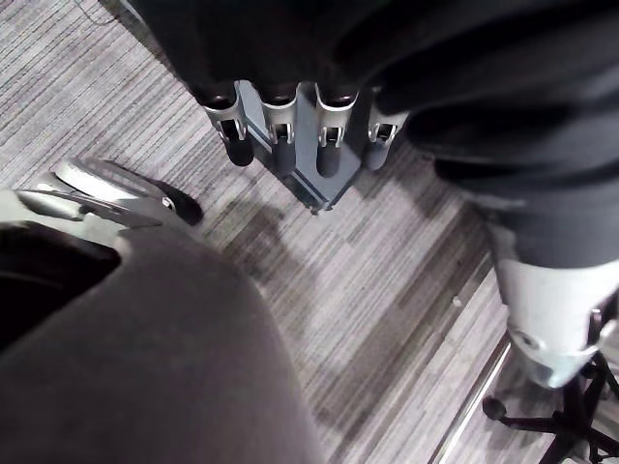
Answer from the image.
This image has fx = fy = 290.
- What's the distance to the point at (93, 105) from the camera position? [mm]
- 502 millimetres
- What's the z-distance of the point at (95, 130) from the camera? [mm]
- 505 millimetres
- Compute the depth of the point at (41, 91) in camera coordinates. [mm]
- 475 millimetres
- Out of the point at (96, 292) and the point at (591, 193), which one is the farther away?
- the point at (96, 292)
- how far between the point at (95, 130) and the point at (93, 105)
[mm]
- 40 millimetres
